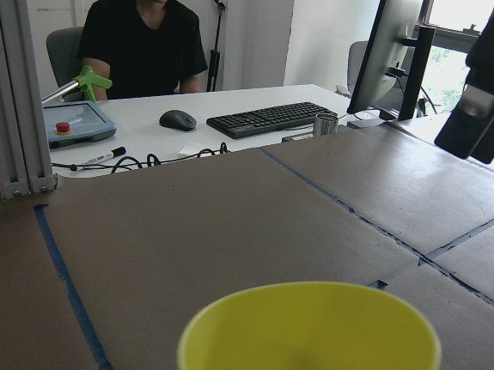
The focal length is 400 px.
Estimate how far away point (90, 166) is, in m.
0.852
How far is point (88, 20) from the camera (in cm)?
147.6
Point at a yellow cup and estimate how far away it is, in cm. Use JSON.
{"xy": [295, 336], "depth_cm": 17.0}
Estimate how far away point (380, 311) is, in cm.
16.3
